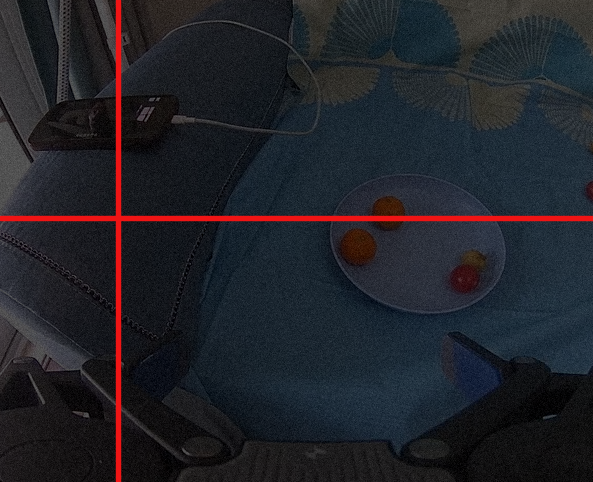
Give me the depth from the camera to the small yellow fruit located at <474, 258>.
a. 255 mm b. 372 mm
b
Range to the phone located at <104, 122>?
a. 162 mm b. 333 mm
b
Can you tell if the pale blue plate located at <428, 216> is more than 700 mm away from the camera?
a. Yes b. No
b
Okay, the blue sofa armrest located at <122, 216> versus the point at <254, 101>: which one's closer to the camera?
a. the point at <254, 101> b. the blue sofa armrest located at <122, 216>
b
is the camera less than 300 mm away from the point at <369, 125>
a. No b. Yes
a
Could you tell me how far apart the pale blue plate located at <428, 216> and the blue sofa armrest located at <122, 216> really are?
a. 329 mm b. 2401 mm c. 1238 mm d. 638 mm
a
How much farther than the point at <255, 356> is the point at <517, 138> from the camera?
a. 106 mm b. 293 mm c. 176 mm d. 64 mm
c
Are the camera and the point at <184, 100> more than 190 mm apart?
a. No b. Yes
b
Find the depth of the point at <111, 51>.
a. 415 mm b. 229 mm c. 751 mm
c
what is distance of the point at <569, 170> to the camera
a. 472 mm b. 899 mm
a
